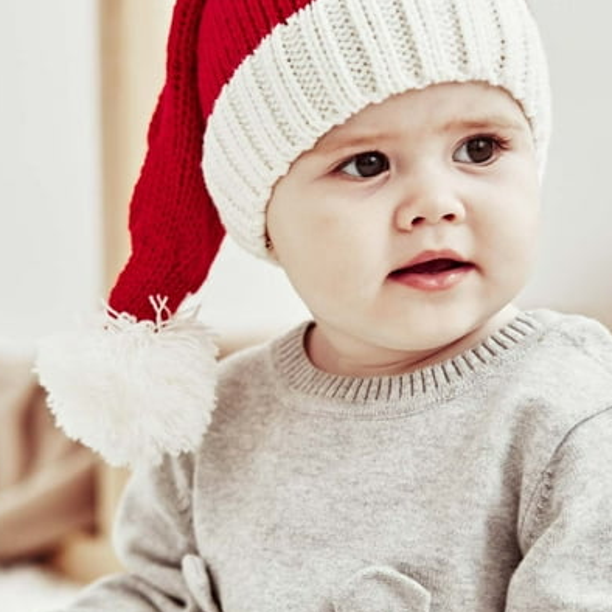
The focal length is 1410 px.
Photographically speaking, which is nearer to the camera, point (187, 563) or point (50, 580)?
point (187, 563)

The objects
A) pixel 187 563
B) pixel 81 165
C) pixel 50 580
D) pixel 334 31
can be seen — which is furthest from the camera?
pixel 81 165

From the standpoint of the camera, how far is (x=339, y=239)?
32.1 inches

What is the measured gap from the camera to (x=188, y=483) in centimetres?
98

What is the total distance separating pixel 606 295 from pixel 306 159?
1.92m

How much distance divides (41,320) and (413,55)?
67.1 inches

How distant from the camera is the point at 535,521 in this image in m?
0.78

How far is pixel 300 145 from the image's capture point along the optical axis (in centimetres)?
82

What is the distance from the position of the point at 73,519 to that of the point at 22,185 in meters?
0.75

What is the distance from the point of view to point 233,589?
2.95 feet

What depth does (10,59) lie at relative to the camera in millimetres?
2309

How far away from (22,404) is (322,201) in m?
1.15

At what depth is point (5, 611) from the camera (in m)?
1.65

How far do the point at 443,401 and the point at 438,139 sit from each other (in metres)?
0.16

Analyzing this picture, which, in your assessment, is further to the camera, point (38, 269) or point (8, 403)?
point (38, 269)

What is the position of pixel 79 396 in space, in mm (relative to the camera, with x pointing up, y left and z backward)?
(-59, 146, -920)

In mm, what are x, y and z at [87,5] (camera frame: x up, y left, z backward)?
(478, 347, -2252)

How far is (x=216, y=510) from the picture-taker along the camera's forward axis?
0.93 m

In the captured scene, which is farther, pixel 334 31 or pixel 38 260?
pixel 38 260

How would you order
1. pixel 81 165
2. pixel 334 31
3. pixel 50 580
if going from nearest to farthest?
pixel 334 31 → pixel 50 580 → pixel 81 165

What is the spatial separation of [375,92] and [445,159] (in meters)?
0.06

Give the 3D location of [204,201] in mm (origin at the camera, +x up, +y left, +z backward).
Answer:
(70, 68, -948)

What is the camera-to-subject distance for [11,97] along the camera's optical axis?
2.32 meters
